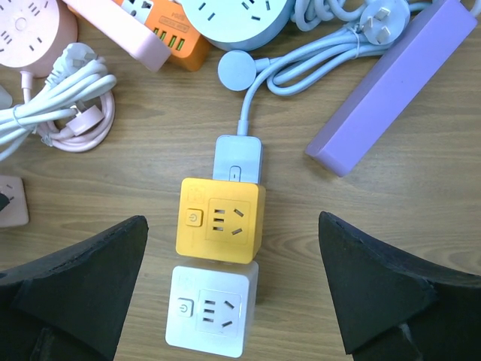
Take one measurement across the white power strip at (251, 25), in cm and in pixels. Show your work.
Actual size ~ 8.0 cm
Opposite edges: (193, 25), (284, 25)
Size in pixels = 284 - 193 = 91 px
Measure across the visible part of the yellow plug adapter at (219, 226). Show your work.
Actual size ~ 5.7 cm
Opposite edges: (216, 259), (224, 181)
Size in pixels = sqrt((224 - 216)**2 + (259 - 181)**2) = 78 px
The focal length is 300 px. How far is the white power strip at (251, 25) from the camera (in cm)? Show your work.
Distance from the camera = focal length * actual size / size in pixels = 300 * 8.0 / 91 = 26.4 cm
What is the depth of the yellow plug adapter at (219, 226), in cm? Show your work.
Distance from the camera = focal length * actual size / size in pixels = 300 * 5.7 / 78 = 21.9 cm
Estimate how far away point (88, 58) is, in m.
0.300
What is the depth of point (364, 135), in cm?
23.5
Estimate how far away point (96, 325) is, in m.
0.100
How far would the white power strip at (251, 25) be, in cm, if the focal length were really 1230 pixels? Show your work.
Distance from the camera = focal length * actual size / size in pixels = 1230 * 8.0 / 91 = 108.1 cm
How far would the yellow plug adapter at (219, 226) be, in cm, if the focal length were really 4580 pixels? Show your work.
Distance from the camera = focal length * actual size / size in pixels = 4580 * 5.7 / 78 = 334.7 cm
